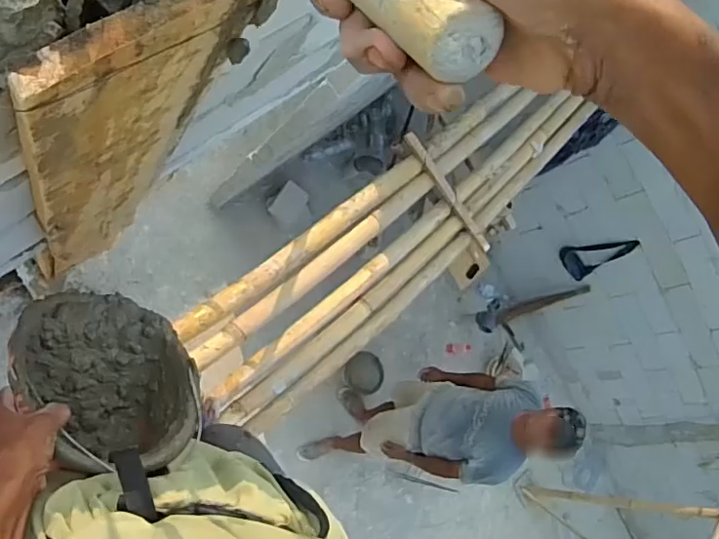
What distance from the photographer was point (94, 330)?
2.274 ft

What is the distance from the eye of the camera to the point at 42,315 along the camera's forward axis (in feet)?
2.078

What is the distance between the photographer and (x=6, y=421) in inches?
19.32

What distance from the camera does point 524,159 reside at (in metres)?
2.090

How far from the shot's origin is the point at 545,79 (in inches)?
8.30

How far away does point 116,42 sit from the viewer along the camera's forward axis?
0.935ft

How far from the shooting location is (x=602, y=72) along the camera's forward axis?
0.194 m

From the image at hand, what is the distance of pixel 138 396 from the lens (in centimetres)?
74.0
